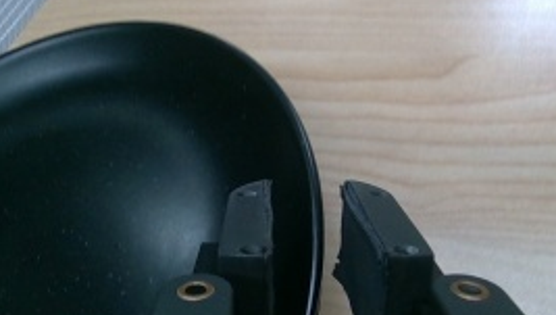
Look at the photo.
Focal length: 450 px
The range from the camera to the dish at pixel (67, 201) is 18.4 centimeters.
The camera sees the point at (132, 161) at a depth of 18.4 centimeters.
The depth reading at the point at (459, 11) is 21.2 centimeters.
